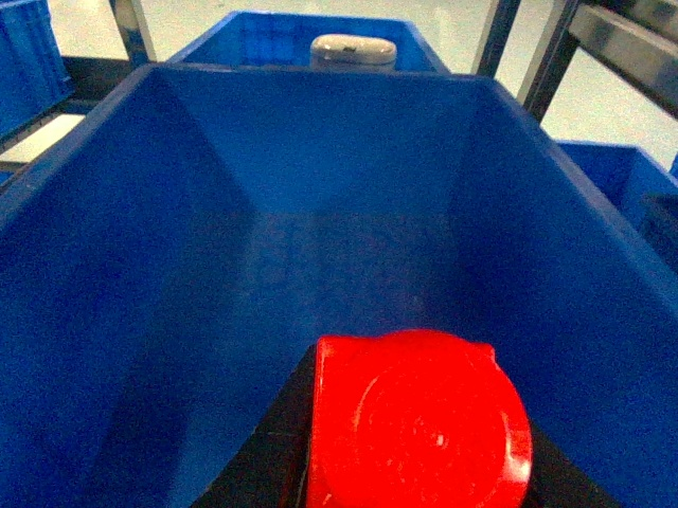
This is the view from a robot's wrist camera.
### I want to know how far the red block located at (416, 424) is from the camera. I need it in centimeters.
about 6.4 cm

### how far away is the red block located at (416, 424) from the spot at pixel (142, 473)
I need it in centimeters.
about 30.0 cm

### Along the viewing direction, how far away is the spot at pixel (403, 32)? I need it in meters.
about 0.776 m

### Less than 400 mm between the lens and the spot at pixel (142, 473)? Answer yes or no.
yes

